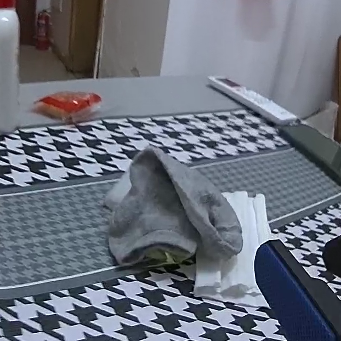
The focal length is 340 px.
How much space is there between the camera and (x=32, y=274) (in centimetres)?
21.6

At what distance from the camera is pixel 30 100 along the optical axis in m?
0.46

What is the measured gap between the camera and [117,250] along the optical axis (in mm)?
246

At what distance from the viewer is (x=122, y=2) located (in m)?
1.72

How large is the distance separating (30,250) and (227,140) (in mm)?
297

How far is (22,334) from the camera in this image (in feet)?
0.58

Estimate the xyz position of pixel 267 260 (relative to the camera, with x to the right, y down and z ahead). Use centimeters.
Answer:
(3.3, 3.0, 10.7)

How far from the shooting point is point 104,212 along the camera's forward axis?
11.37 inches

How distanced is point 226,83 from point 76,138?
337mm

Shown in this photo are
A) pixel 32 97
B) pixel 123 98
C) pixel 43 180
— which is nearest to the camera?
pixel 43 180

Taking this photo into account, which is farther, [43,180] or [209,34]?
[209,34]

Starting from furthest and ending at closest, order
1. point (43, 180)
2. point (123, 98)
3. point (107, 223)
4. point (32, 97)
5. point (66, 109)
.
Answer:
point (123, 98)
point (32, 97)
point (66, 109)
point (43, 180)
point (107, 223)

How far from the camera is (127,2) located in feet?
5.45

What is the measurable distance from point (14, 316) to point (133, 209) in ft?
0.38

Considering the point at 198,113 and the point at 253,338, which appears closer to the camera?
the point at 253,338

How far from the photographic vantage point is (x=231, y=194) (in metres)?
0.32

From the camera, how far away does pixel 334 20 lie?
188.3 cm

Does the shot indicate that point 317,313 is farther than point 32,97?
No

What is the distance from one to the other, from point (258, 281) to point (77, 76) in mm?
2910

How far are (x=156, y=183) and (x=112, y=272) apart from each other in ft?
0.24

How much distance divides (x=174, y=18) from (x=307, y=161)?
114.3 centimetres

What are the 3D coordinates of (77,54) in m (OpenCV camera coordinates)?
(-0.794, -1.006, 2.724)

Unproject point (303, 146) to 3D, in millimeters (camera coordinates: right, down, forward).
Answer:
(188, -31, 452)
